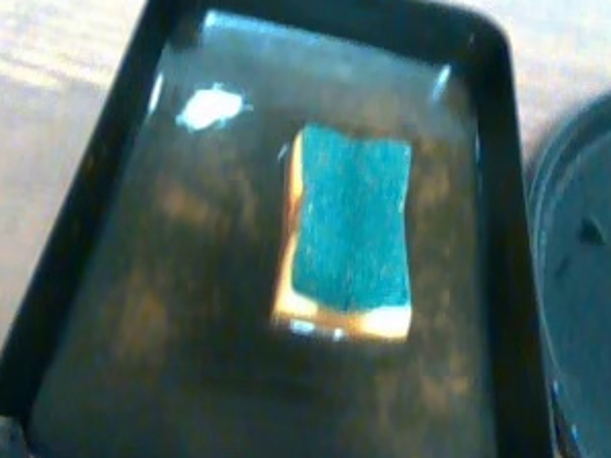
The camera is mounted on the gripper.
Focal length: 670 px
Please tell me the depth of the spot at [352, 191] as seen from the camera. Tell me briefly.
The spot at [352, 191] appears at a camera distance of 283 mm.
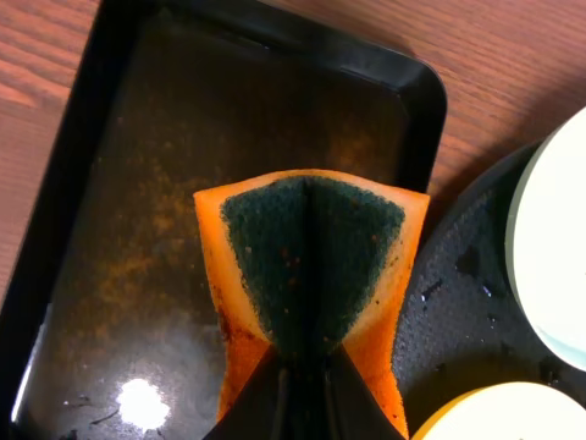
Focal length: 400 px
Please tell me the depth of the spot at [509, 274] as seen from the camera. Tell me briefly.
The spot at [509, 274] appears at a camera distance of 236 mm.
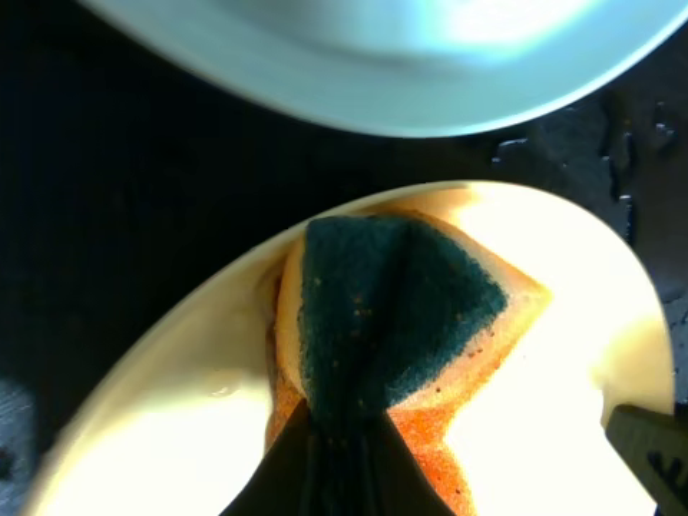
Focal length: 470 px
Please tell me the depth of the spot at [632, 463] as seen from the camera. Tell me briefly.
The spot at [632, 463] appears at a camera distance of 152 mm.
